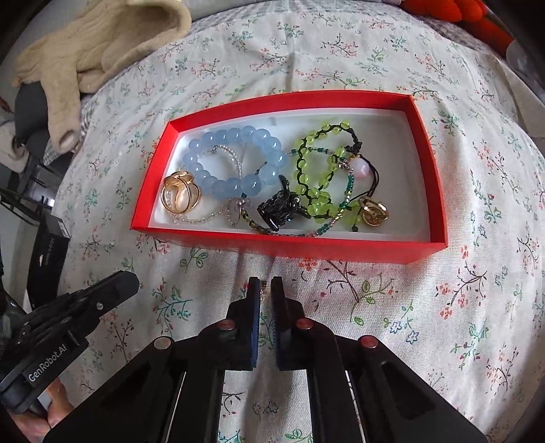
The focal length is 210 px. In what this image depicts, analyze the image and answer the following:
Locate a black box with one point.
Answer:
(47, 245)

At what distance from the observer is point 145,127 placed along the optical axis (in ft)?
0.79

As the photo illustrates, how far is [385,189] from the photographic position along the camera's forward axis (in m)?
0.09

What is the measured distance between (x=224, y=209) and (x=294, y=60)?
0.24m

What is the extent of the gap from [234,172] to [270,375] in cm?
13.9

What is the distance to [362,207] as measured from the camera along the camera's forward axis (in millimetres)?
96

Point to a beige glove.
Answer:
[85,58]

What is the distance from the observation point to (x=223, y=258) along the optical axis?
15.7 centimetres

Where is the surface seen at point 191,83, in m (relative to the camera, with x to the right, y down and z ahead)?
(-0.126, -0.246, 0.273)

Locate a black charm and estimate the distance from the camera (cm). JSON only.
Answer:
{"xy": [278, 208], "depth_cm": 9.7}

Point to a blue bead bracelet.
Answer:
(238, 164)

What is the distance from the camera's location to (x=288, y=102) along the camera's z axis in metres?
0.12

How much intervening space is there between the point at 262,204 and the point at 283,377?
0.11 m

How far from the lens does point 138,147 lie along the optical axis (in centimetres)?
22.8

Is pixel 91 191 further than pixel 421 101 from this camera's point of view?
Yes

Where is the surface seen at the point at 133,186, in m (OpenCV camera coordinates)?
(-0.156, -0.051, 0.206)

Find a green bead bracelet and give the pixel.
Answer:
(317, 170)

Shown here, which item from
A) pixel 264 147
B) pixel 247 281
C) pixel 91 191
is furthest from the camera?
pixel 91 191

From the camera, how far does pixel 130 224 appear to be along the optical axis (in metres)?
0.19

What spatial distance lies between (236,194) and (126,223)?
150 mm

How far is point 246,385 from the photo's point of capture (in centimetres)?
12.1

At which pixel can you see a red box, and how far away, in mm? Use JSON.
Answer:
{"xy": [286, 244], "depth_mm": 92}

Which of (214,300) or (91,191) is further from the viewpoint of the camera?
(91,191)
